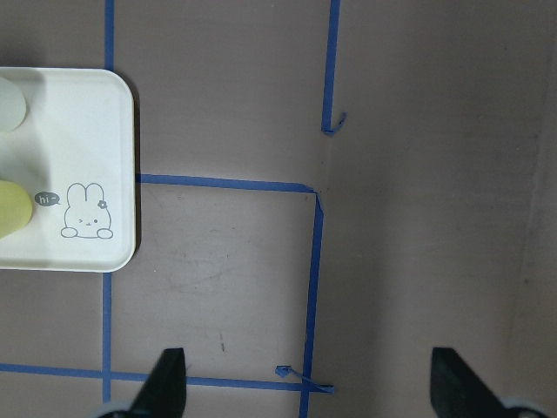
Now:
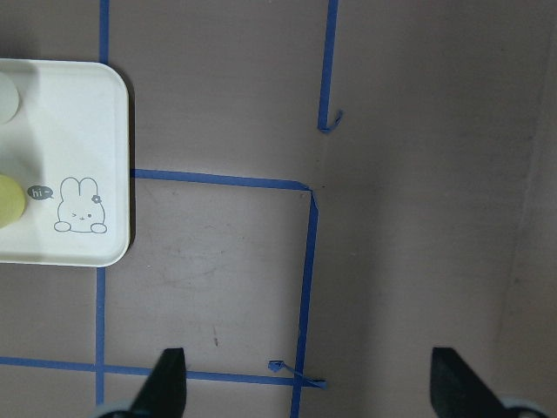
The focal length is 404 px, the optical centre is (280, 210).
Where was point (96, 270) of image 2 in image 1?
[102, 275]
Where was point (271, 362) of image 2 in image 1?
[278, 367]
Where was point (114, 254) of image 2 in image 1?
[120, 260]
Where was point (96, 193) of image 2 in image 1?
[102, 199]
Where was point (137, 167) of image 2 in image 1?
[143, 172]
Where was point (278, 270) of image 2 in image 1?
[284, 273]
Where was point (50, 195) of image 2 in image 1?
[57, 201]
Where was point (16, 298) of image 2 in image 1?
[22, 304]
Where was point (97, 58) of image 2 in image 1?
[103, 65]
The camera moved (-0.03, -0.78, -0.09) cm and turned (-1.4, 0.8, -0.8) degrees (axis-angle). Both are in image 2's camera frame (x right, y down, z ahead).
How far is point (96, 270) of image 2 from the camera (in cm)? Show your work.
Match in image 1: (102, 275)
Lens distortion: small
With the camera's turn undone = (102, 275) rotated by (1.4, -0.8, 0.8) degrees = (95, 263)
Disparity in y = 263 - 270 = -7 px, too small to triangulate
Depth by eye ≈ 46.9 cm
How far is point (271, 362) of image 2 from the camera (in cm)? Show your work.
Match in image 1: (278, 367)
Lens distortion: small
With the camera's turn undone = (278, 367) rotated by (1.4, -0.8, 0.8) degrees = (270, 356)
Disparity in y = 356 - 362 = -6 px, too small to triangulate
Depth by eye ≈ 48.9 cm
